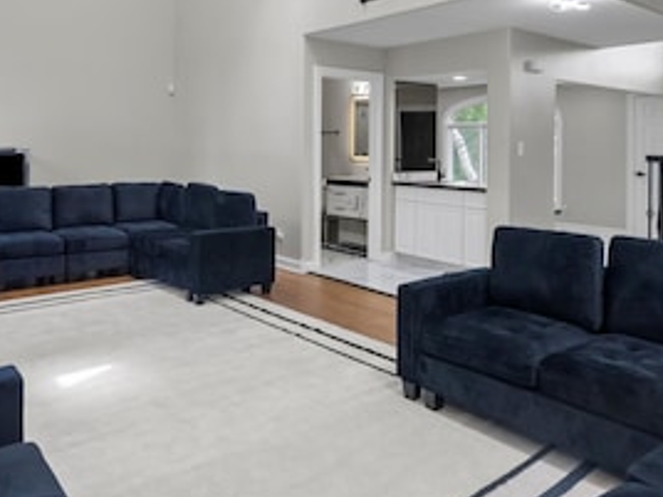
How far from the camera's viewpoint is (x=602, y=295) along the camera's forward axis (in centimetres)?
308

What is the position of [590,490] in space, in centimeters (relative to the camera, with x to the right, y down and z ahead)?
(96, 89, 256)

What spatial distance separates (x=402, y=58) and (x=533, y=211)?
2162mm

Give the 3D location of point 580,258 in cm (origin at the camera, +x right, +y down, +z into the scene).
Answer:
(118, 2, 312)

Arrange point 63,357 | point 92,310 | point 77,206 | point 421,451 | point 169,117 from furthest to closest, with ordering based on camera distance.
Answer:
point 169,117 > point 77,206 > point 92,310 > point 63,357 > point 421,451

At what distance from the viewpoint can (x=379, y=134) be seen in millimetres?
6935

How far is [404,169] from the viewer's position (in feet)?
26.5

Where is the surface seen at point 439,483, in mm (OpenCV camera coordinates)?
(400, 880, 2572)

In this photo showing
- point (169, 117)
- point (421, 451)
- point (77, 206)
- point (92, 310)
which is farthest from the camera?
point (169, 117)

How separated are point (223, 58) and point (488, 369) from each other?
5.66 meters

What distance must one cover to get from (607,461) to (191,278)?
3357 mm

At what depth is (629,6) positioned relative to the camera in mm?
5201

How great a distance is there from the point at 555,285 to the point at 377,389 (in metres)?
1.05

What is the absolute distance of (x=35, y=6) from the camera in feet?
22.6

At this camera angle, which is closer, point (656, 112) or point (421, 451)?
point (421, 451)

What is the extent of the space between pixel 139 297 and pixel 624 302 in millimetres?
3667

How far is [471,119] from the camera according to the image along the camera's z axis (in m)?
8.45

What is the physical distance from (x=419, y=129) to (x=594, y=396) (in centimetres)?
602

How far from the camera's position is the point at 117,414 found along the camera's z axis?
3.05 m

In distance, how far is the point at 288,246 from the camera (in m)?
6.73

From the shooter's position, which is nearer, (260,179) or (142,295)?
(142,295)

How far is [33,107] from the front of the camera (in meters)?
7.02
